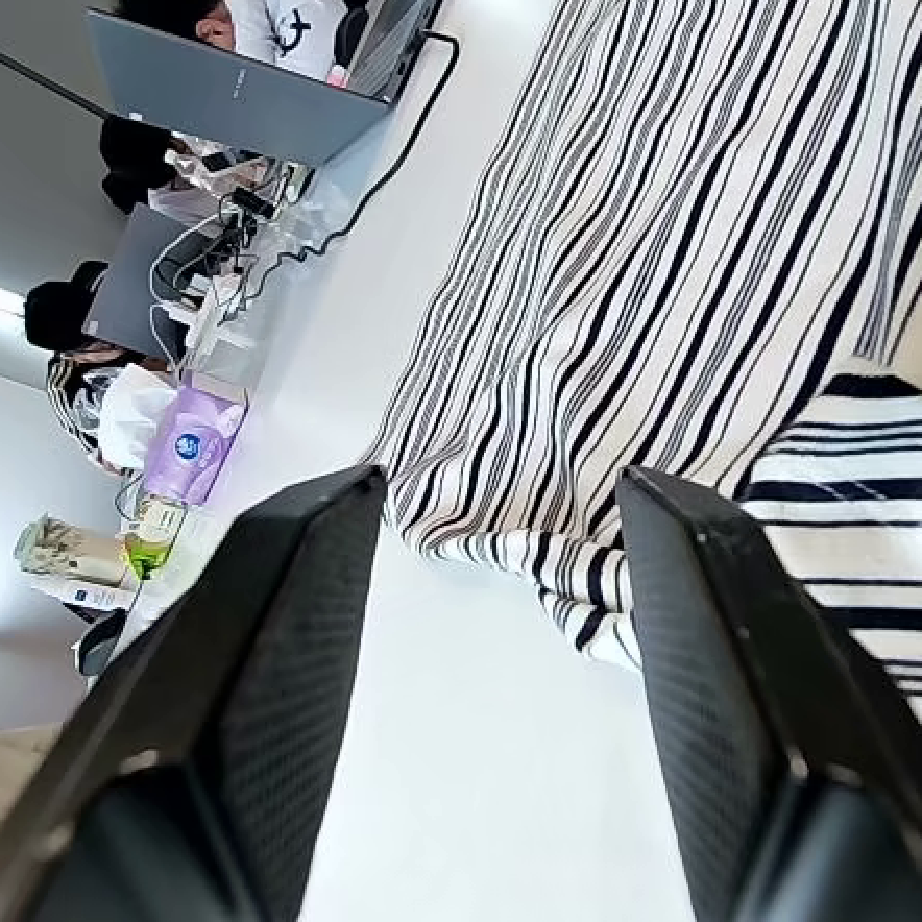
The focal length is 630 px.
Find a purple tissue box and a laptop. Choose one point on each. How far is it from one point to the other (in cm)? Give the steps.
Purple tissue box: pixel (197, 430), depth ≈ 67.1 cm
Laptop: pixel (215, 96), depth ≈ 63.7 cm
Difference across the image ≈ 33.7 cm
Depth difference = 67.1 − 63.7 = 3.4 cm
Distance = √(difference across the image² + depth difference²) = √(33.7² + 3.4²) = 33.9 cm
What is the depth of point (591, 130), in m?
0.28
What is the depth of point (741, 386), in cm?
15.7
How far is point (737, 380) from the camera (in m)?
0.16
